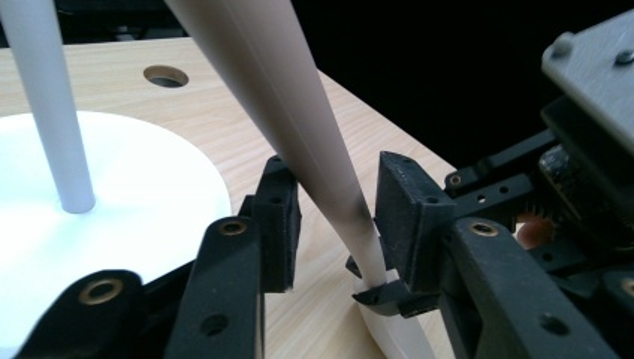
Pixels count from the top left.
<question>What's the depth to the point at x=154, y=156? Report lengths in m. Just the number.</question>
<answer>0.275</answer>
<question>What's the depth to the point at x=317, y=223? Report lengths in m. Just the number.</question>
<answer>0.304</answer>
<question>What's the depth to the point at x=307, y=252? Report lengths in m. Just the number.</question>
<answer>0.277</answer>
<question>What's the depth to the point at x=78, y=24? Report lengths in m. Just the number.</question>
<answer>0.865</answer>
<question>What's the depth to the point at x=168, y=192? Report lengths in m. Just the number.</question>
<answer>0.255</answer>
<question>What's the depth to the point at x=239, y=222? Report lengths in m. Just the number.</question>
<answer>0.077</answer>
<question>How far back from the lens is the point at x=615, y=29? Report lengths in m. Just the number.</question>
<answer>0.107</answer>
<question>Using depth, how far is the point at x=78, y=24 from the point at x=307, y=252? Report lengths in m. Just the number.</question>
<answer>0.986</answer>
